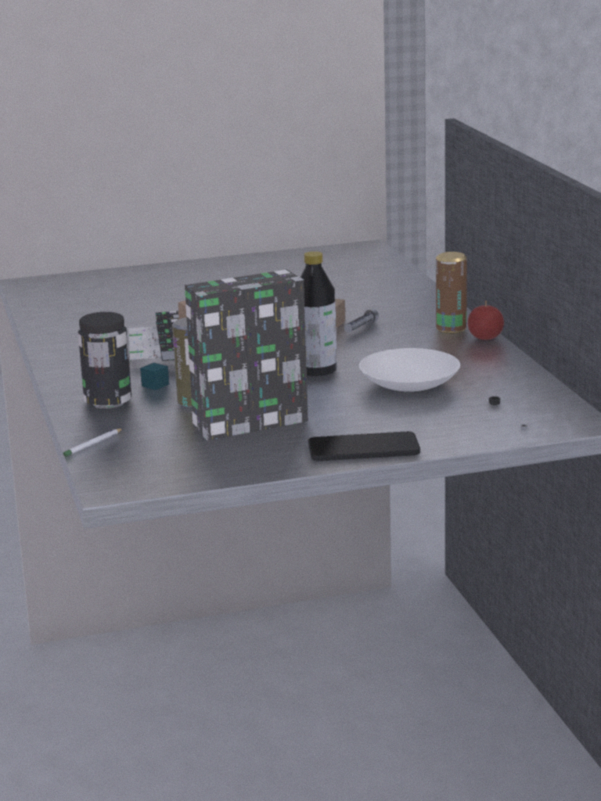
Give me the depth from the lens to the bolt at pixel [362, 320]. The distance from the camera to the bolt at pixel [362, 320] is 2.83 m.
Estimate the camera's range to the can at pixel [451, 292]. The depth at the can at pixel [451, 292] is 2.77 m.
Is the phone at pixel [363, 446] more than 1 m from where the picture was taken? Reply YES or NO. YES
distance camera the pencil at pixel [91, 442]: The pencil at pixel [91, 442] sits 2.37 m from the camera.
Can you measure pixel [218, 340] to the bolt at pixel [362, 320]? The segment joining pixel [218, 340] and the bolt at pixel [362, 320] has a length of 0.55 m.
